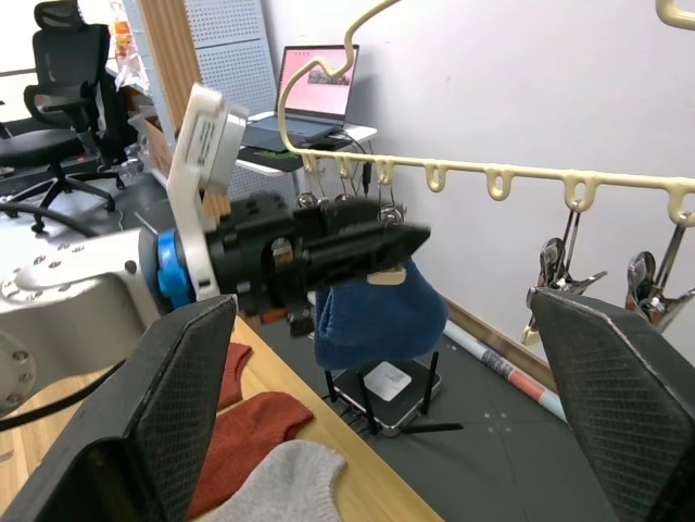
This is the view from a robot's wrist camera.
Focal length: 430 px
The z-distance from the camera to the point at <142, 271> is 19.1 centimeters.
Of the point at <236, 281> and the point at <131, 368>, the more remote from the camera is the point at <236, 281>.
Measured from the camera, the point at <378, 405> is 104.3 centimeters away.
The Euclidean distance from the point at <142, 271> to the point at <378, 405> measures 93.7 centimeters.
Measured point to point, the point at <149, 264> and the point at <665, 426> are 19.7 centimeters apart.
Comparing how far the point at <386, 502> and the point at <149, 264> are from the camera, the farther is the point at <386, 502>.
